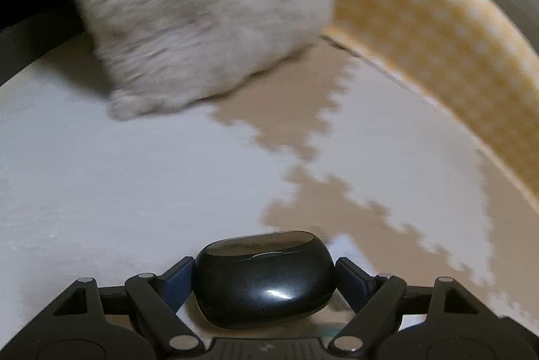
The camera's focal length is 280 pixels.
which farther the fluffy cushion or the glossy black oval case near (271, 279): The fluffy cushion.
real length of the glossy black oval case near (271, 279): 2.9 inches.
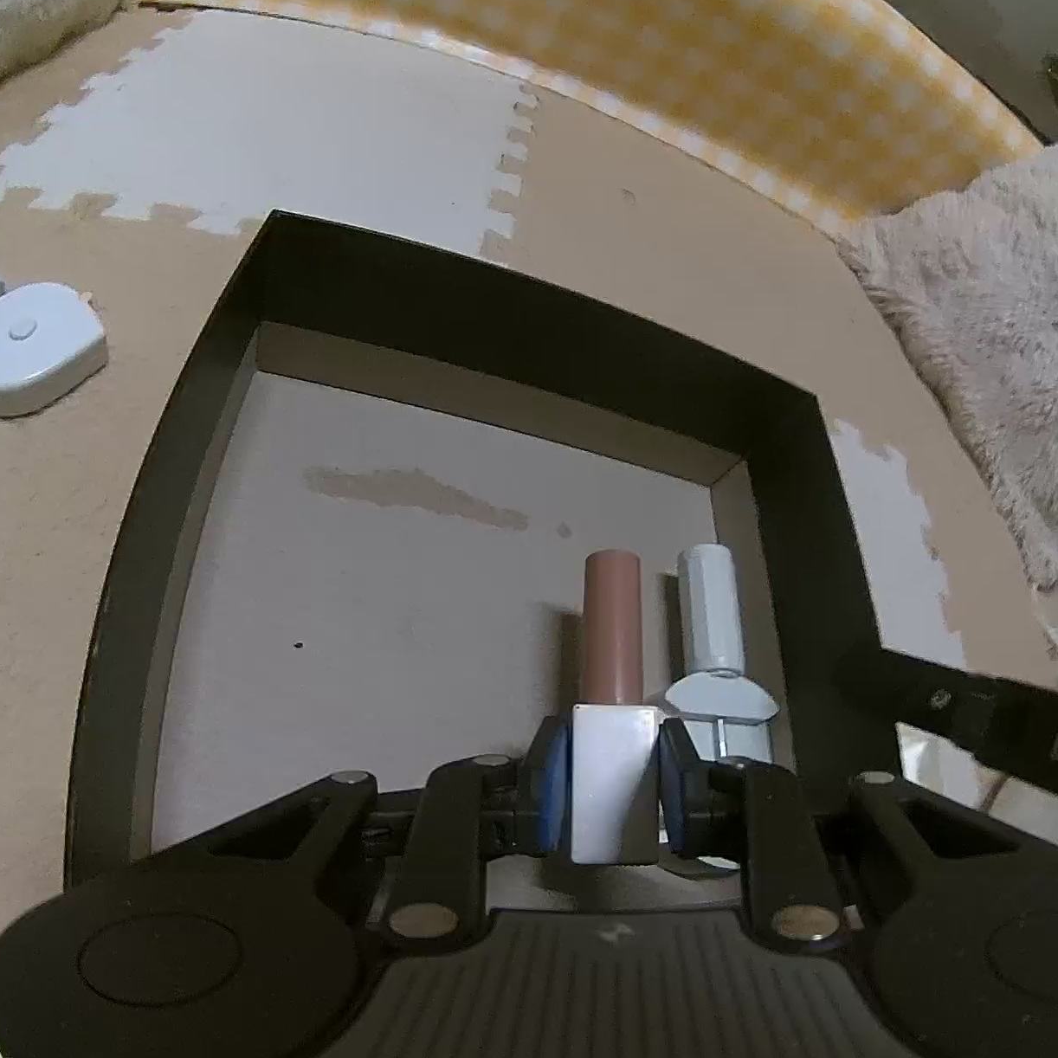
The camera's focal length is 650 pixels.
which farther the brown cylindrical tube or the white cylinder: The white cylinder.
